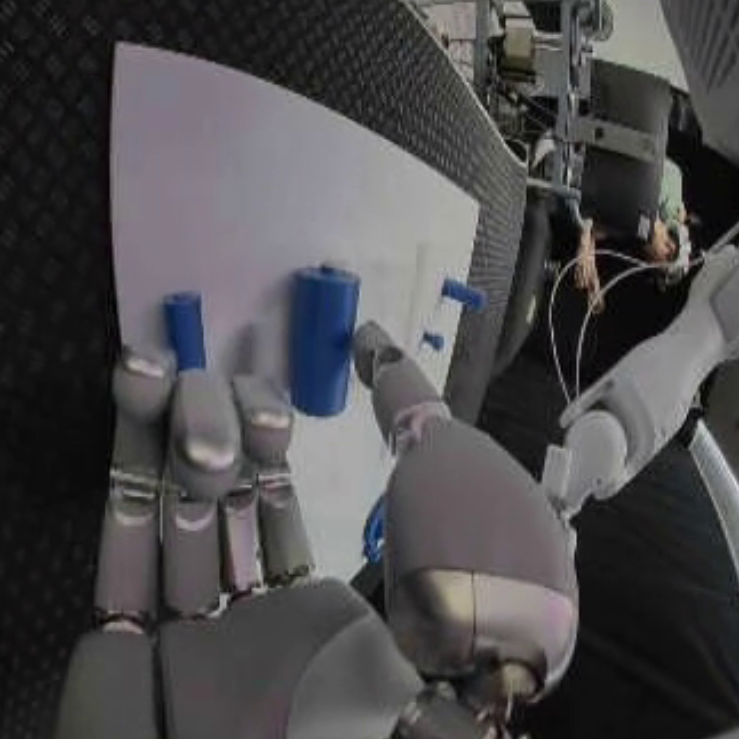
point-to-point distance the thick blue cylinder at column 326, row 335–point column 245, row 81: 10cm
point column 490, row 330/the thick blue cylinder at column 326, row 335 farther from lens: point column 490, row 330
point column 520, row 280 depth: 133cm
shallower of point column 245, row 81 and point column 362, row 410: point column 245, row 81
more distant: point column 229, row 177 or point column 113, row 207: point column 229, row 177
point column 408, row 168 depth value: 22cm
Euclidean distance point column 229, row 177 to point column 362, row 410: 18cm
